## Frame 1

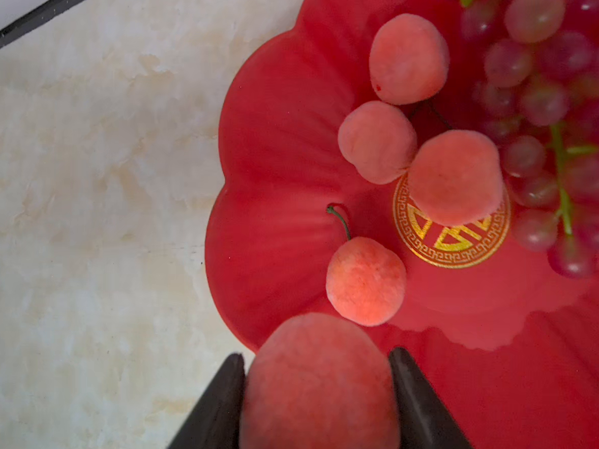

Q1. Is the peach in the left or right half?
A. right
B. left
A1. A

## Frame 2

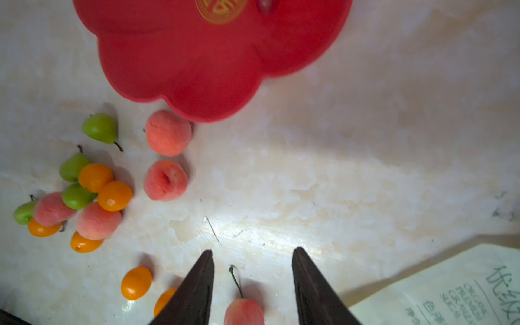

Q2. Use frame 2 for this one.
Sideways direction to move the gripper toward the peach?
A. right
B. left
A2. B

